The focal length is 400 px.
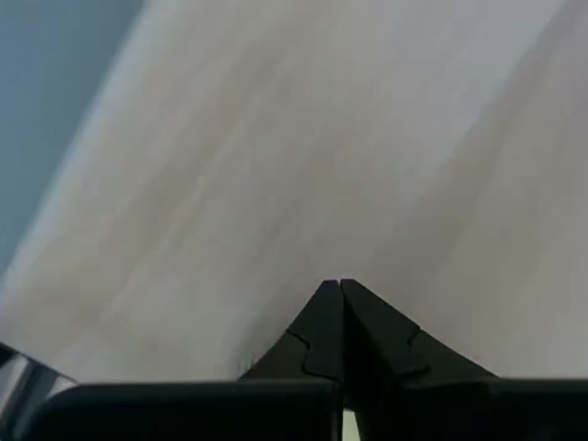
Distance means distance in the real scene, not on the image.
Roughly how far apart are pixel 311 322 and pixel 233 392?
1.72 inches

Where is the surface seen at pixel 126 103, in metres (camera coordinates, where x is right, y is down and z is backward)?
(-0.042, -0.029, -0.100)

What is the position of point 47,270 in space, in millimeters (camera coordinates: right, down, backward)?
(-68, 14, -110)

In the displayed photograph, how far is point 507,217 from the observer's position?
115 mm

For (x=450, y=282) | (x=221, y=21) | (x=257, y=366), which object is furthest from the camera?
(x=450, y=282)

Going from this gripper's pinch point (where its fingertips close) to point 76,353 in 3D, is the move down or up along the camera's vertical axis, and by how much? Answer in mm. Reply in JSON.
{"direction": "down", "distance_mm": 19}

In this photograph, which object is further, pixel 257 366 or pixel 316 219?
pixel 316 219

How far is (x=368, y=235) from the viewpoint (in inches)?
4.40

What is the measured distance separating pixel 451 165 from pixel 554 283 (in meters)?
0.051

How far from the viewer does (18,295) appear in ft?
0.363

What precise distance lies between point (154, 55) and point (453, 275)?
104 millimetres

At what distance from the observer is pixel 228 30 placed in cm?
9.9

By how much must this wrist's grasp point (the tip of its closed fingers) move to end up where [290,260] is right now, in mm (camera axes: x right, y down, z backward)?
(-12, -9, -2)

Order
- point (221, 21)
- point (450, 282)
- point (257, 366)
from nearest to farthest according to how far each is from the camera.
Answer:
1. point (257, 366)
2. point (221, 21)
3. point (450, 282)

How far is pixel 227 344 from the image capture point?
4.61 inches

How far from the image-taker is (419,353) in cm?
6.5

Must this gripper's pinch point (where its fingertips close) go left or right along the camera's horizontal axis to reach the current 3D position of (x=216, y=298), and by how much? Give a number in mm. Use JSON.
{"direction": "left", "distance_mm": 34}

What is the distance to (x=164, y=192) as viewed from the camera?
0.105 meters

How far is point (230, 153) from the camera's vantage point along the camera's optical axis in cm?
10.5

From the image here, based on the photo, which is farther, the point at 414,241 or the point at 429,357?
the point at 414,241

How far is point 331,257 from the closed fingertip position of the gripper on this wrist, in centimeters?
1.0

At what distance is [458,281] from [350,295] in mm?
45

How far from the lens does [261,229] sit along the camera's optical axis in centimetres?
10.9

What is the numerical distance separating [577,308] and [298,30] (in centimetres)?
11.9

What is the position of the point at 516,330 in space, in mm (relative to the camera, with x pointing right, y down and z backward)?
(71, 35, -124)

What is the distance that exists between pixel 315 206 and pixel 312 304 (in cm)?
3.0

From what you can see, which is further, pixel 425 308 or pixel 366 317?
pixel 425 308
